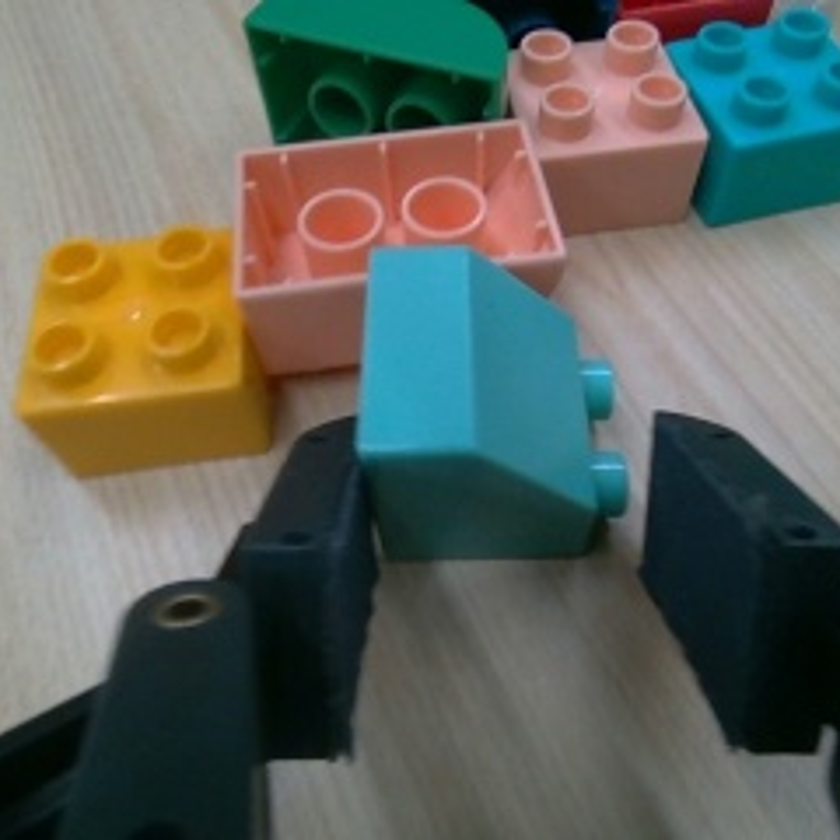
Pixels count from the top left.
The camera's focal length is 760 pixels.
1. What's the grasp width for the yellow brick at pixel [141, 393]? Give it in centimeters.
3.0 centimeters.
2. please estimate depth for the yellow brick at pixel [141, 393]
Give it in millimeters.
106 millimeters.
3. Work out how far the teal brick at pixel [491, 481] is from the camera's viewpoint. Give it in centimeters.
8.7 centimeters.
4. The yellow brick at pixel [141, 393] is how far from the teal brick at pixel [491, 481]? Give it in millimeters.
53 millimeters.
